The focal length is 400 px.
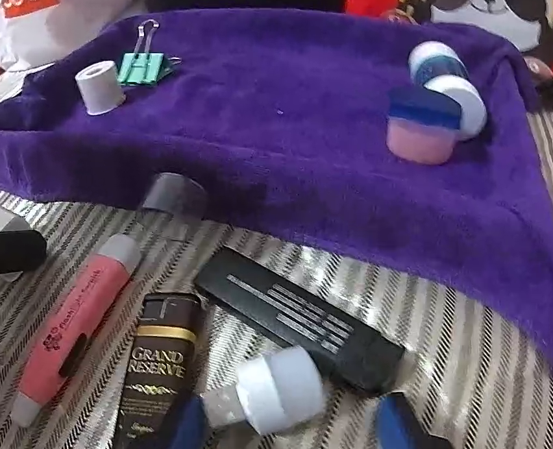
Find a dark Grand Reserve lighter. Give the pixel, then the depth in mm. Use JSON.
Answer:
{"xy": [156, 370], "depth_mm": 120}

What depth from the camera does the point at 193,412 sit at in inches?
3.94

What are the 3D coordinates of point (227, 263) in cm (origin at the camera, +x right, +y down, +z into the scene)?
(-1.8, 1.4, 14.8)

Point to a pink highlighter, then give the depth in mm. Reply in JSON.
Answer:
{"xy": [78, 322], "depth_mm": 133}

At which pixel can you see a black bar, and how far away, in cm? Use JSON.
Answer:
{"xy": [302, 322], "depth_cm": 12.8}

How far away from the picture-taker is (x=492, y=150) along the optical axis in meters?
0.192

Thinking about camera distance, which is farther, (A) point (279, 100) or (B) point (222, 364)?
(A) point (279, 100)

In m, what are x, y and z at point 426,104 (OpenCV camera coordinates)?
(0.069, -0.059, 0.174)

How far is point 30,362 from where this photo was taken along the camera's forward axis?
12.3 centimetres

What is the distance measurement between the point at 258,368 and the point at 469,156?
16.3 cm

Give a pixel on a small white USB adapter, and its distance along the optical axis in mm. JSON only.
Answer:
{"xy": [279, 390], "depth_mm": 102}

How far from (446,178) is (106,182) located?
0.165 meters

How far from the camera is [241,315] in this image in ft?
0.447

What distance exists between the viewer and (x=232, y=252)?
15.2 cm

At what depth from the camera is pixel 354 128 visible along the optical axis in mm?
218

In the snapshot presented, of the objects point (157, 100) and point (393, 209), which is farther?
point (157, 100)

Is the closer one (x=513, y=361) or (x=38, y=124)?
(x=513, y=361)

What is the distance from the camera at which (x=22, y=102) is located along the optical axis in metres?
0.241

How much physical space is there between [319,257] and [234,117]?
0.116m

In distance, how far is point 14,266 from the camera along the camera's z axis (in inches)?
6.00

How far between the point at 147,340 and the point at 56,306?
2.24 inches
